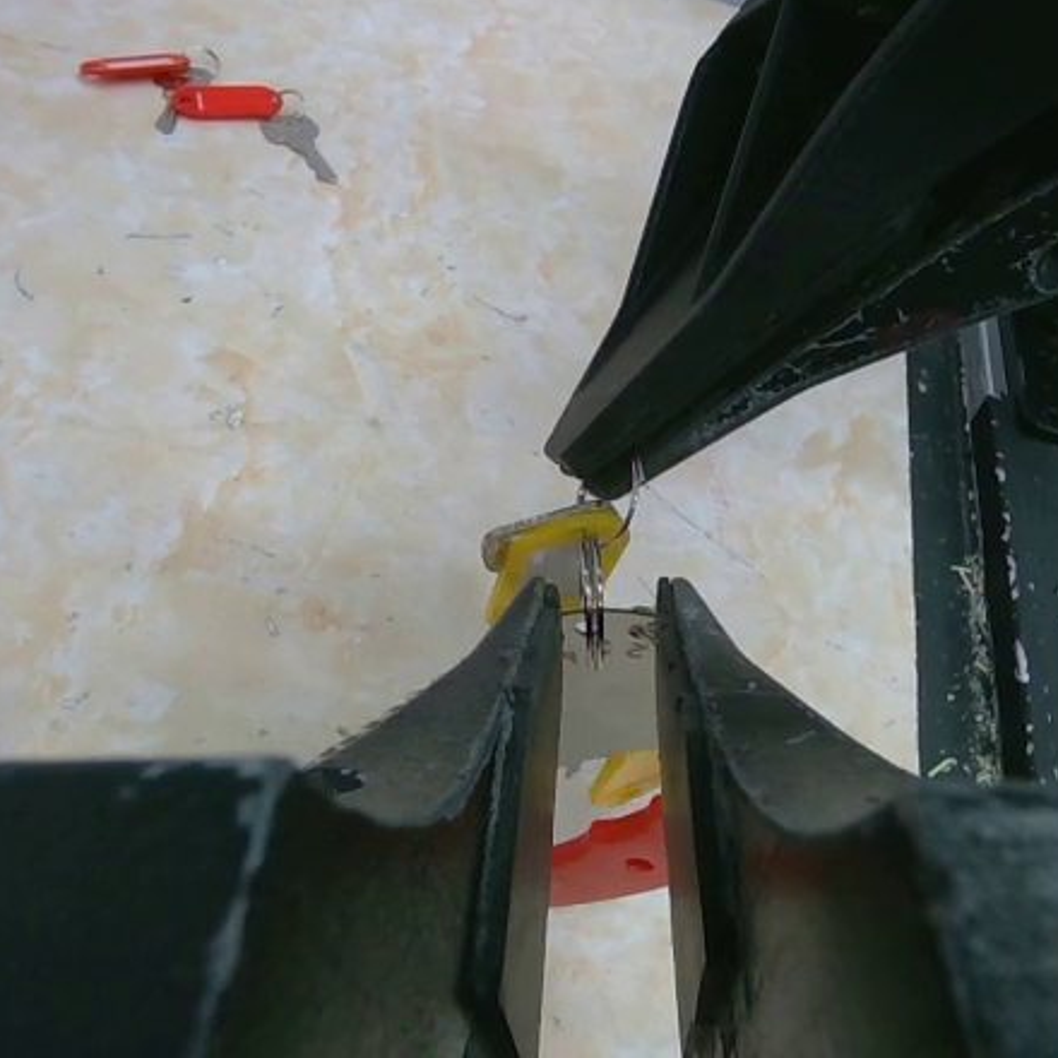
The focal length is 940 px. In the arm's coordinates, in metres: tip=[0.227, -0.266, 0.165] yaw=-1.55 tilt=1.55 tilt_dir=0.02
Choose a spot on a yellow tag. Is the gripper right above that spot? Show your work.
Yellow tag: at (539, 547)
Where the gripper would land: (595, 650)
Error right in the image: about -0.011 m
Error up in the image: about 0.011 m
Image right, in the arm's axes = (cos(yaw), sin(yaw)) = (cos(-1.55), sin(-1.55)) = (0.021, -1.000)
Image up, in the arm's axes = (-sin(yaw), cos(yaw)) = (1.000, 0.021)
Move = error right * image right + error up * image up = -0.011 * (0.021, -1.000) + 0.011 * (1.000, 0.021) = (0.011, 0.011) m
New position = tip + move = (0.227, -0.266) + (0.011, 0.011) = (0.238, -0.255) m
Distance to move = sqrt(0.011^2 + 0.011^2) = 0.016 m
Lined up (within 0.02 m)? 0.016 < 0.02, so yes
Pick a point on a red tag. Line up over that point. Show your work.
Red tag: at (198, 102)
Where the gripper would land: (595, 650)
Error right in the image: about -0.175 m
Error up in the image: about 0.331 m
Image right, in the arm's axes = (cos(yaw), sin(yaw)) = (cos(-1.55), sin(-1.55)) = (0.021, -1.000)
Image up, in the arm's axes = (-sin(yaw), cos(yaw)) = (1.000, 0.021)
Move = error right * image right + error up * image up = -0.175 * (0.021, -1.000) + 0.331 * (1.000, 0.021) = (0.327, 0.182) m
New position = tip + move = (0.227, -0.266) + (0.327, 0.182) = (0.554, -0.084) m
Distance to move = sqrt(0.327^2 + 0.182^2) = 0.374 m
Lined up before moving (within 0.02 m)? 0.374 >= 0.02, so no
